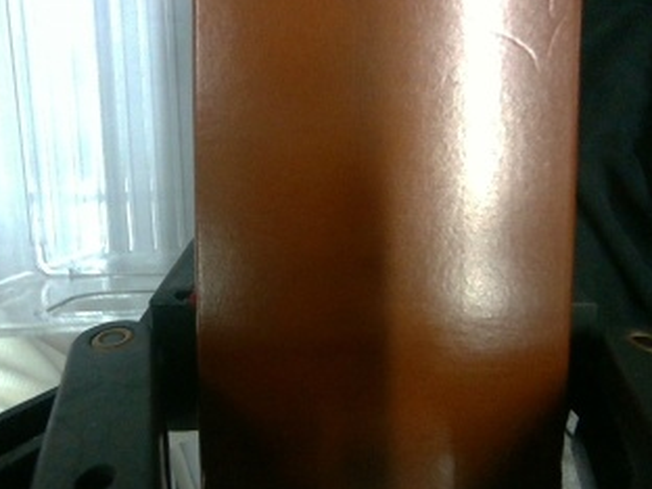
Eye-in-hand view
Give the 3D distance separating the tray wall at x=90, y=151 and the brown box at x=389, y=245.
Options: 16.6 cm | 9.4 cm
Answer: 16.6 cm
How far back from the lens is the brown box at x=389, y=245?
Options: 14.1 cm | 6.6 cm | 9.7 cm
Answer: 6.6 cm
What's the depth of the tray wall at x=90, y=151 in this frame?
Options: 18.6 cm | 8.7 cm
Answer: 18.6 cm
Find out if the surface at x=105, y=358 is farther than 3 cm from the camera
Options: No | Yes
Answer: Yes
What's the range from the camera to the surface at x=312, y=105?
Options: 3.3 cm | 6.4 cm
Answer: 6.4 cm
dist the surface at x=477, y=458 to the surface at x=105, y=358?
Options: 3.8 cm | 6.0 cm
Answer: 6.0 cm
